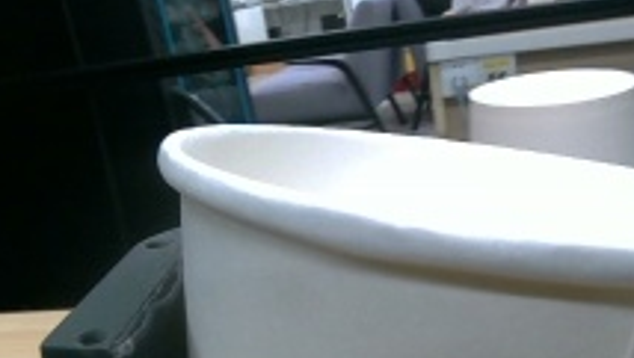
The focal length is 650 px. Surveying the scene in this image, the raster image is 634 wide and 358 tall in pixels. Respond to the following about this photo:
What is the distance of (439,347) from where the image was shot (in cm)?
5.3

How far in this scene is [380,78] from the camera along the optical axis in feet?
11.465

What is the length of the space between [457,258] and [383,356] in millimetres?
12

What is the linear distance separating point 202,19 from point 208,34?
1.61 inches

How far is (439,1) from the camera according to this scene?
3272mm

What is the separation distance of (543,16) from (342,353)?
1.090 metres

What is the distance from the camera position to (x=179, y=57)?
48.35 inches

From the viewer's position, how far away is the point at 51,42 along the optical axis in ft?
4.347

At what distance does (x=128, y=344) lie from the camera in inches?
2.76

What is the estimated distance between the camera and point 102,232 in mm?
1436

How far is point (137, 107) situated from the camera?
1.434 m

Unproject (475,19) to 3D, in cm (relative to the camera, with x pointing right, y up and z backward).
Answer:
(26.5, 26.4, -107.1)

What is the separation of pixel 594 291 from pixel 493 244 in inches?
0.40

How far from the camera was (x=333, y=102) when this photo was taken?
3.462m

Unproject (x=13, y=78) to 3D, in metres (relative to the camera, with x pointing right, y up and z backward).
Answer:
(-0.595, 0.196, -1.347)

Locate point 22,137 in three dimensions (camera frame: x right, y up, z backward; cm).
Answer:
(-60.6, 8.3, -140.2)
